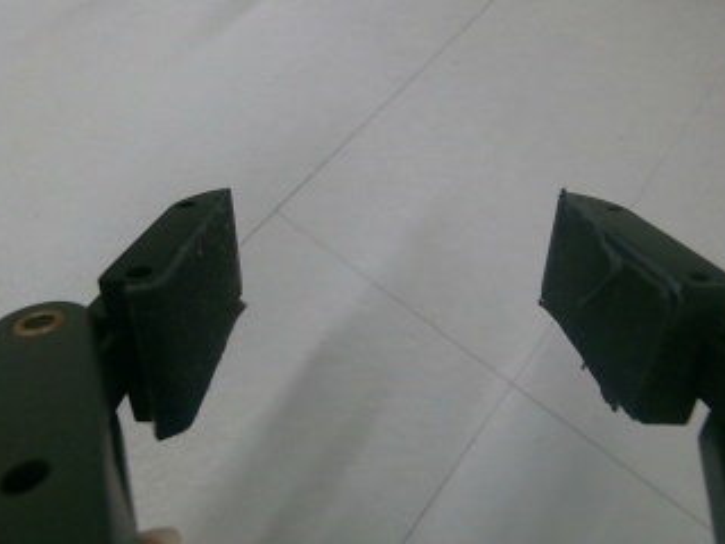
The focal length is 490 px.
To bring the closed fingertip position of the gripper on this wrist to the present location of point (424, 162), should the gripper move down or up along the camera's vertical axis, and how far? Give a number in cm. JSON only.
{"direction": "up", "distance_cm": 3.4}

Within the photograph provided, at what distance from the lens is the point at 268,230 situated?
0.534 ft

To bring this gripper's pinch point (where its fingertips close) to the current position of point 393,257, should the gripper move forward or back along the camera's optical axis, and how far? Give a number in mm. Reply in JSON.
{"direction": "forward", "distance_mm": 49}

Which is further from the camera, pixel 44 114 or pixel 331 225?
pixel 44 114

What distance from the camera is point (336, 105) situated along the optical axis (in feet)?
0.60

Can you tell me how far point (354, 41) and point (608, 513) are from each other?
18.4cm

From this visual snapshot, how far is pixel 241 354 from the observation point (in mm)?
145

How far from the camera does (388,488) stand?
0.13 meters

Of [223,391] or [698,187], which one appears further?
[698,187]

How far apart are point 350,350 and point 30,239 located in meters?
0.12

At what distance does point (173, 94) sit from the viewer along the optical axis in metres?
0.19

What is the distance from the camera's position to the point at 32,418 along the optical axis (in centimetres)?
6.0

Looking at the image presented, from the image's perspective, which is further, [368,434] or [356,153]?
[356,153]

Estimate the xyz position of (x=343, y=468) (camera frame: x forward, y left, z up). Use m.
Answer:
(0.131, 0.005, -0.052)

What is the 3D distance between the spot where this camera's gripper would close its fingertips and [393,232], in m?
0.05

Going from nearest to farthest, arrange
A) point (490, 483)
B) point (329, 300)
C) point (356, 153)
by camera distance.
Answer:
point (490, 483) → point (329, 300) → point (356, 153)

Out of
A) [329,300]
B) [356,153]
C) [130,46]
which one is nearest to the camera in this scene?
[329,300]

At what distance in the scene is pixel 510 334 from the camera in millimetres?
146

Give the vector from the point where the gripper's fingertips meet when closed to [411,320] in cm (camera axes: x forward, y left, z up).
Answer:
(4.1, -1.0, -1.9)

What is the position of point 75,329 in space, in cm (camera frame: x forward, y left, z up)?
(7.5, 4.4, -0.9)

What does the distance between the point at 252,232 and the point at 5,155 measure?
0.10m

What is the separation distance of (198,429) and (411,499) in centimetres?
6.1

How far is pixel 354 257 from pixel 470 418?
2.35 inches

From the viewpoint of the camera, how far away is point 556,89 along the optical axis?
18.4cm

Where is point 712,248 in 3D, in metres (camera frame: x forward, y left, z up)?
(0.155, -0.111, 0.008)

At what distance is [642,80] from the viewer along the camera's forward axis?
0.608ft

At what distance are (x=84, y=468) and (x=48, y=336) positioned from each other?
0.03 m
